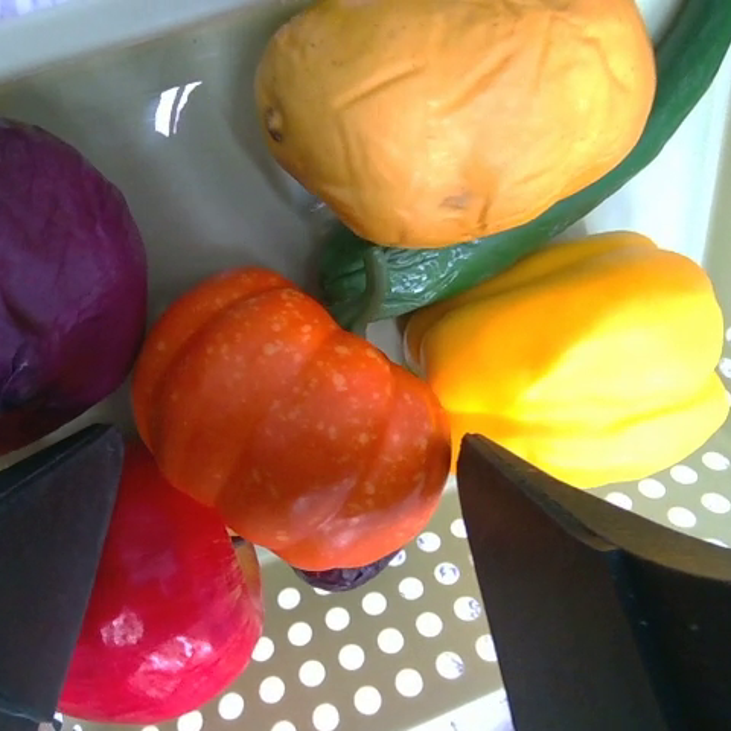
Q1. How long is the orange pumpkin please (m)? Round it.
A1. 0.08

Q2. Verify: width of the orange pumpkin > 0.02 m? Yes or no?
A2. Yes.

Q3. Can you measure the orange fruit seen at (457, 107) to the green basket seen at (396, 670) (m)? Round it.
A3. 0.18

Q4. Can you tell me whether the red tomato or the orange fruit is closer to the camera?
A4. orange fruit

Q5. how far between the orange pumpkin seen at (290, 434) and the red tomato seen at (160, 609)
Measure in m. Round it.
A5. 0.06

